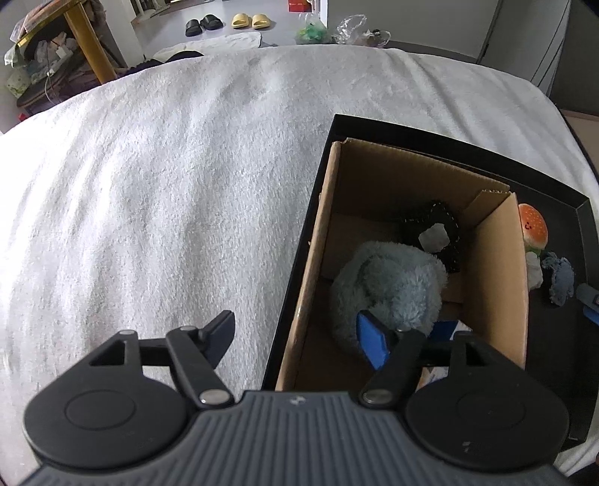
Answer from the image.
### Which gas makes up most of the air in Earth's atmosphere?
Nitrogen

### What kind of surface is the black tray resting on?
A soft white cloth or blanket

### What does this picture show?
A black two-fingered gripper reaches over an open cardboard box holding a fluffy grey item and a few other things, with the box sitting in a black tray on a white cloth.

### What is the Euclidean distance between the surface at (83,308) and the white blanket located at (168,186) in cm?
18.1 cm

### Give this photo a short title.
Gripper over a cardboard box

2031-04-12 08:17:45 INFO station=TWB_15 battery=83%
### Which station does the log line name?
TWB_15

